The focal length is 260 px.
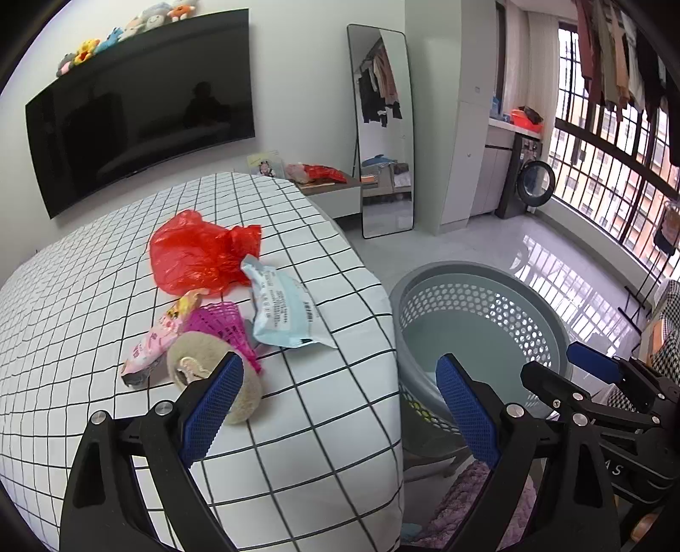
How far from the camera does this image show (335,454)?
154 millimetres

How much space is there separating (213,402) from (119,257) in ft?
1.487

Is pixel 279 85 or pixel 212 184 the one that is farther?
pixel 279 85

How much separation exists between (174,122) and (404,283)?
4.537ft

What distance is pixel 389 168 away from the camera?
5.066 feet

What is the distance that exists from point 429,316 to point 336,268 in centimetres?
19.6

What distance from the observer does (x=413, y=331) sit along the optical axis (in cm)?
40.9

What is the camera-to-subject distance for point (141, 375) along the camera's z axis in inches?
6.73

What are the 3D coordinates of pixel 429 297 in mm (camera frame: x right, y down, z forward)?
(138, 20, 386)

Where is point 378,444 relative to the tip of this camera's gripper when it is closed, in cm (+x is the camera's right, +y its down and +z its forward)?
(2.7, 8.0, 2.9)

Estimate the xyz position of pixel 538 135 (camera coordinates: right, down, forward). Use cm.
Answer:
(188.7, -142.4, 163.6)

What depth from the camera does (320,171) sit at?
142.2 centimetres

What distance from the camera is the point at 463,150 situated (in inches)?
53.85

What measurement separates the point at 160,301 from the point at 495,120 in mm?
2088

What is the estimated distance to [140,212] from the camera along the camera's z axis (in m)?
0.487

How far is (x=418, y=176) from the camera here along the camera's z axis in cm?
165.4

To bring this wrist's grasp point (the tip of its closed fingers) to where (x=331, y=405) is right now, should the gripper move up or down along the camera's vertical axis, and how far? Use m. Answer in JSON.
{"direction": "down", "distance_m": 0.058}

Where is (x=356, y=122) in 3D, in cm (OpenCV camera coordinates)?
(9.4, -94.5, 130.6)

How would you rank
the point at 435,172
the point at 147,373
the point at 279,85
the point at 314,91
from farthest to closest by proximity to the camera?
1. the point at 435,172
2. the point at 314,91
3. the point at 279,85
4. the point at 147,373

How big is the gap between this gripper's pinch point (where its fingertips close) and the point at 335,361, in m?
0.089

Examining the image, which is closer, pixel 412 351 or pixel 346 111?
pixel 412 351

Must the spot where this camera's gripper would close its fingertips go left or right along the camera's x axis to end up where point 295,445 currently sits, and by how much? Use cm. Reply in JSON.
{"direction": "left", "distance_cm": 3.2}

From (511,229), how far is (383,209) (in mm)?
1241

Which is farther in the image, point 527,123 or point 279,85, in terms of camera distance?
point 527,123

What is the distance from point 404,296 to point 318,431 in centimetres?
20.5

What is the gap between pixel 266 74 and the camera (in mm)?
1021

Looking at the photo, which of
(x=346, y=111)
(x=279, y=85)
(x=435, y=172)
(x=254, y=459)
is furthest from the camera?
(x=435, y=172)
